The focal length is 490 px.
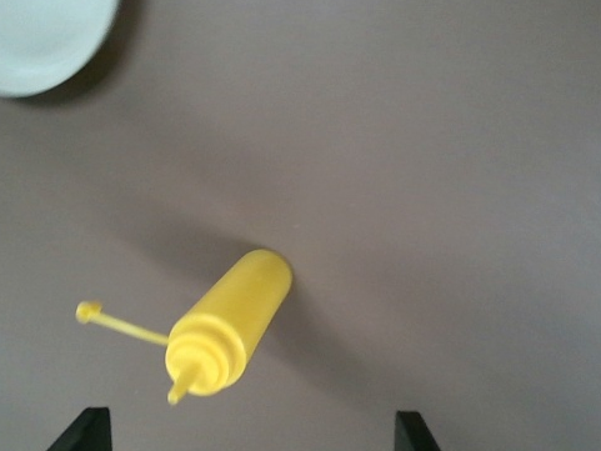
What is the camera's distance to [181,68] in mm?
375

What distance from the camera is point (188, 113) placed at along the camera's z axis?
38.1 centimetres

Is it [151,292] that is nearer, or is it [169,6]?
[169,6]

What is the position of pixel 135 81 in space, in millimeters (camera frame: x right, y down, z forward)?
(-131, -114, 384)

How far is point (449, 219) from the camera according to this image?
360mm

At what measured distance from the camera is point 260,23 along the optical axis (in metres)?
0.356

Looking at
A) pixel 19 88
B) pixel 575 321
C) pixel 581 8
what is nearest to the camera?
pixel 581 8

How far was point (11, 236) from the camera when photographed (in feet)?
1.440

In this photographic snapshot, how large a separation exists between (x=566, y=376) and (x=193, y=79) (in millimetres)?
367

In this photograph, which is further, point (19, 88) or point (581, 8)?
point (19, 88)

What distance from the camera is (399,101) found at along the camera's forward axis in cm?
34.9

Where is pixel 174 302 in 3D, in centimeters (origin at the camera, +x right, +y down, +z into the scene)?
(-11.1, 6.8, 42.1)

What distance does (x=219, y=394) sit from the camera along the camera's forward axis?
1.417ft

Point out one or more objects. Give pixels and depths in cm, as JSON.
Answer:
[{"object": "beige plate", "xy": [5, 6], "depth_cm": 38.8}, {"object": "yellow squeeze bottle", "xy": [229, 317], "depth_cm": 27.1}]

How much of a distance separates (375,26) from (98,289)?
0.320 meters

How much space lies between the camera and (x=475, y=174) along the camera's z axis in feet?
1.149

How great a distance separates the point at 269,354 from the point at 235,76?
22.8 centimetres

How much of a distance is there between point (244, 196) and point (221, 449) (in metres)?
0.243
